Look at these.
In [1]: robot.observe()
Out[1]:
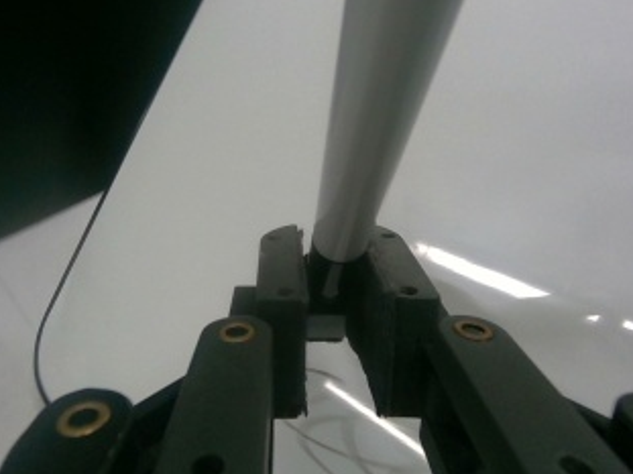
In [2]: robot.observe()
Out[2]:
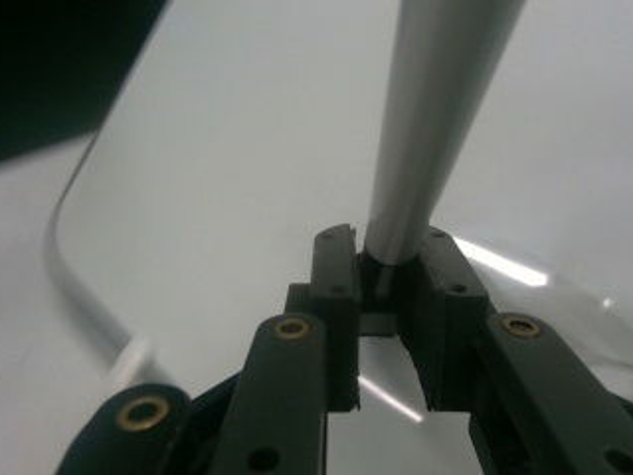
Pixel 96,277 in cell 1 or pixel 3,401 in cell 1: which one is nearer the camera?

pixel 96,277 in cell 1

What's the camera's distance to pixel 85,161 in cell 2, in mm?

234

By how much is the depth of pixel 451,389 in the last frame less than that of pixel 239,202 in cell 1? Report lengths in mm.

94

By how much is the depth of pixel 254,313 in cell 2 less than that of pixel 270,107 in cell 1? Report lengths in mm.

37

